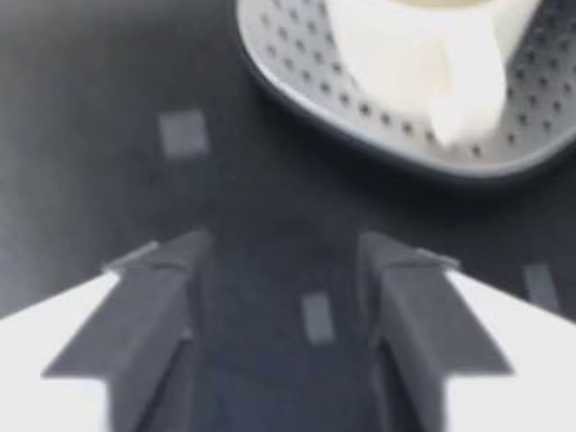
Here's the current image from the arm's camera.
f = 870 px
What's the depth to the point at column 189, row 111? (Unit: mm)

383 mm

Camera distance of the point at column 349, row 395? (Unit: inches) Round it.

13 in

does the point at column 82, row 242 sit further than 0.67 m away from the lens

No

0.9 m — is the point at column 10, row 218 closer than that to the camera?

Yes

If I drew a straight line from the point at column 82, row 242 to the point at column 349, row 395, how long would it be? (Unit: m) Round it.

0.13 m

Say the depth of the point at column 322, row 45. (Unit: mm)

351 mm

